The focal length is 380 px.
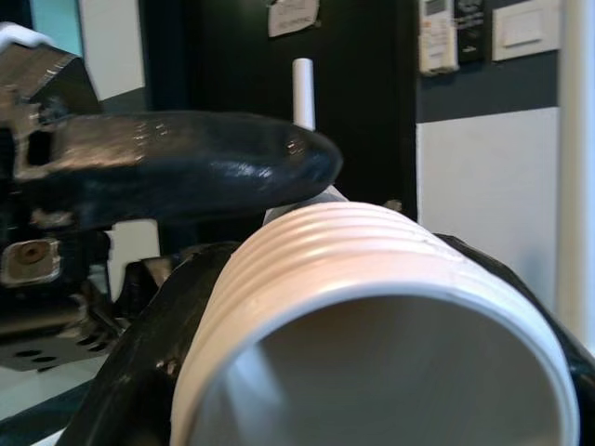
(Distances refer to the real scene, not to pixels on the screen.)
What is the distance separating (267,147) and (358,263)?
0.096 ft

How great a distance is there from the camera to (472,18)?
73.8 centimetres

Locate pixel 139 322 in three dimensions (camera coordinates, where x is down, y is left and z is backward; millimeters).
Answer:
(18, 27, -63)

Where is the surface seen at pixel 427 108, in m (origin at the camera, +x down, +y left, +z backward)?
(-0.241, -0.282, -0.815)

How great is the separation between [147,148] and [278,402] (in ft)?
0.179

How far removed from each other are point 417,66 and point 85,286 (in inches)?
30.30

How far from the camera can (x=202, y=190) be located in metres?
0.068

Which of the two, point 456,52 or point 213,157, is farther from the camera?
point 456,52

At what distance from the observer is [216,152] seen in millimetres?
67

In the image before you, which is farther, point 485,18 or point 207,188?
point 485,18

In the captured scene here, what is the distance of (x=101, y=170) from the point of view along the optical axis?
0.209 ft

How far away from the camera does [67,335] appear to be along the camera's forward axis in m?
0.093

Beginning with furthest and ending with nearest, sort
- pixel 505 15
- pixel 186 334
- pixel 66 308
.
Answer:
pixel 505 15, pixel 66 308, pixel 186 334

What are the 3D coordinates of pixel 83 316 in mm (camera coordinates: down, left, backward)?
(24, 52, -91)

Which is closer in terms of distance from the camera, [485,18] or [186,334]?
[186,334]

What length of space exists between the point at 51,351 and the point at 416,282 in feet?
0.311

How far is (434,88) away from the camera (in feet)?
2.635

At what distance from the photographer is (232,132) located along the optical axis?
7.1cm

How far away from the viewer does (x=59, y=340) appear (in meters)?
0.094

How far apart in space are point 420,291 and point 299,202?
1.20 inches

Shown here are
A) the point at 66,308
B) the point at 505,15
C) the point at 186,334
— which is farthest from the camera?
the point at 505,15

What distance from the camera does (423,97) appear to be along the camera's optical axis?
2.694 feet

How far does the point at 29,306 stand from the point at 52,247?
0.056 ft
